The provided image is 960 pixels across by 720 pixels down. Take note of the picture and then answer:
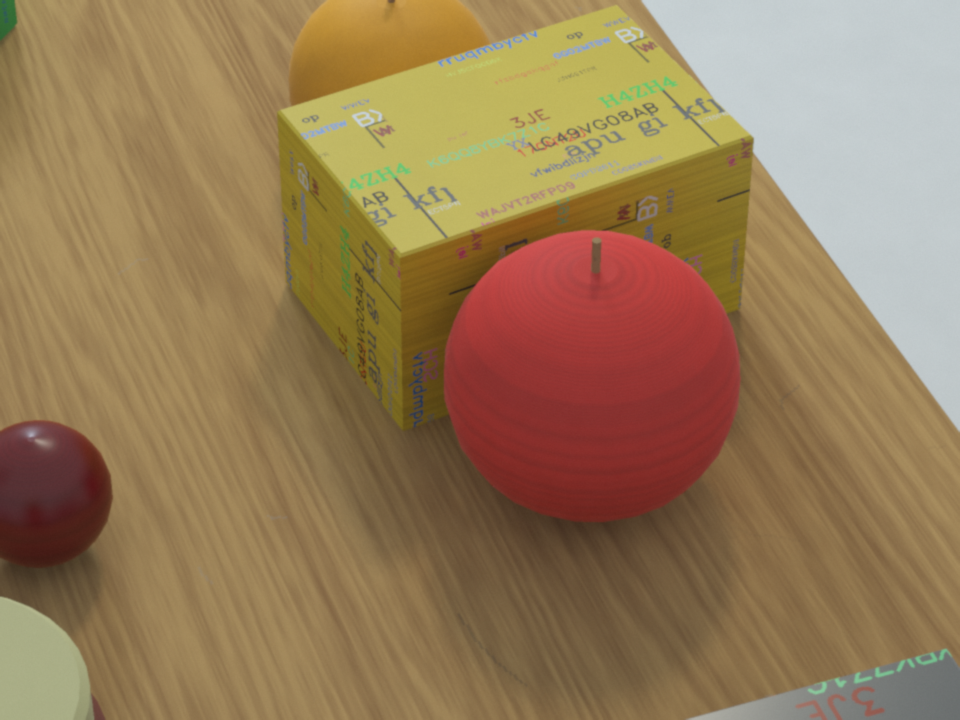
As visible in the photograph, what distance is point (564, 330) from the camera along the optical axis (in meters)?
0.770

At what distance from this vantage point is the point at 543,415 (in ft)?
2.525

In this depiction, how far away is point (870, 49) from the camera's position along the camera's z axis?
2.396 metres

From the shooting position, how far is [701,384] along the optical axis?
2.549 ft

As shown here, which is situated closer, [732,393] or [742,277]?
[732,393]

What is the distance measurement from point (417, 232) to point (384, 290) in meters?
0.022

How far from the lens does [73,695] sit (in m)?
0.620

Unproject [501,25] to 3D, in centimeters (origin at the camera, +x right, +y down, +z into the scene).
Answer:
(0.7, -11.3, 99.9)

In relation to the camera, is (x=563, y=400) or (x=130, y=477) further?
(x=130, y=477)

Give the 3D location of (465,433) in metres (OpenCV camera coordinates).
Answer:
(-0.004, 0.020, 0.792)

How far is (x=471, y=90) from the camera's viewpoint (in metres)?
0.859

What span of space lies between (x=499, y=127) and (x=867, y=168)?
1.461 metres

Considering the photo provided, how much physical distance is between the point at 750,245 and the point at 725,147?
7.5 centimetres

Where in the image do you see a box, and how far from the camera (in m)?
[498,185], 0.825 m

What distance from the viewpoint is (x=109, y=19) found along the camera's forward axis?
100.1 cm

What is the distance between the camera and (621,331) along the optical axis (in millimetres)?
769

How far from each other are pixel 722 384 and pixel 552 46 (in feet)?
0.467

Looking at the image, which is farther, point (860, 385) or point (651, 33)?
point (651, 33)
